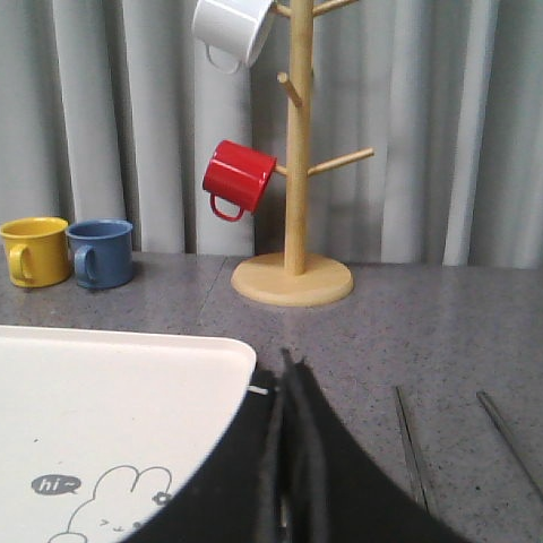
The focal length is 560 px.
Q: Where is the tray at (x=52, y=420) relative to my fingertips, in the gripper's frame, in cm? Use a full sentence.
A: In the end effector's own frame, reaching the tray at (x=52, y=420) takes a move of 17 cm left, 19 cm down and 25 cm forward.
